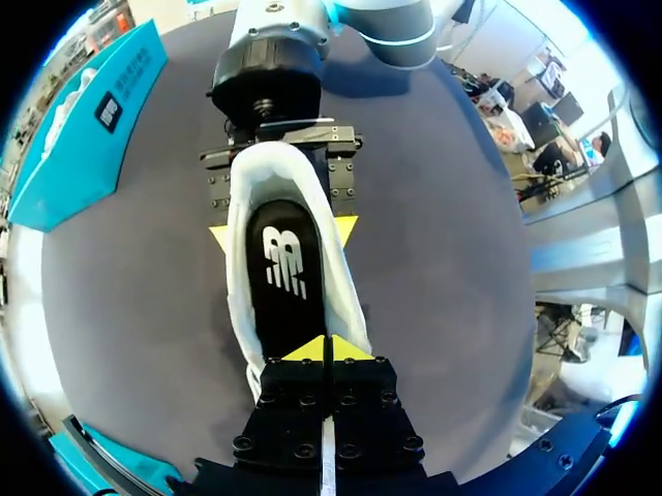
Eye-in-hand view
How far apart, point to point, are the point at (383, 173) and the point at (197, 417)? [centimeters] It's about 36.7cm.
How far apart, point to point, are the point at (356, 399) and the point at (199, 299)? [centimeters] It's about 18.8cm.
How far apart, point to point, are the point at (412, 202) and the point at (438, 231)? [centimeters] It's about 4.8cm.
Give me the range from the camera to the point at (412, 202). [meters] Looks like 0.239m.
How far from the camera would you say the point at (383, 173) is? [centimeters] It's 23.9cm away.
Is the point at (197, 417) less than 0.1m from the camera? No
